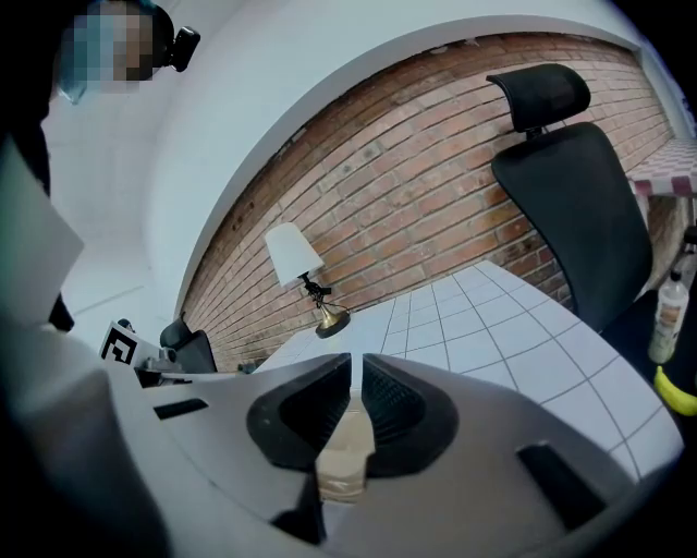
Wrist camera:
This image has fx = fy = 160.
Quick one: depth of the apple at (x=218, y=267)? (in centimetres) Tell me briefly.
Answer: I don't see an apple.
What's the range from the camera to the surface at (x=308, y=326)? (in centimetres) Use a full sentence.
Answer: Seen from the camera, the surface at (x=308, y=326) lies at a depth of 74.6 cm.
Is the lamp at (x=291, y=254) nearer than 63 cm to the camera or not?
Answer: yes
which is nearer, the surface at (x=482, y=273) or the surface at (x=235, y=349)
Use a full sentence.
Answer: Between the surface at (x=482, y=273) and the surface at (x=235, y=349), the one more in the foreground is the surface at (x=482, y=273).
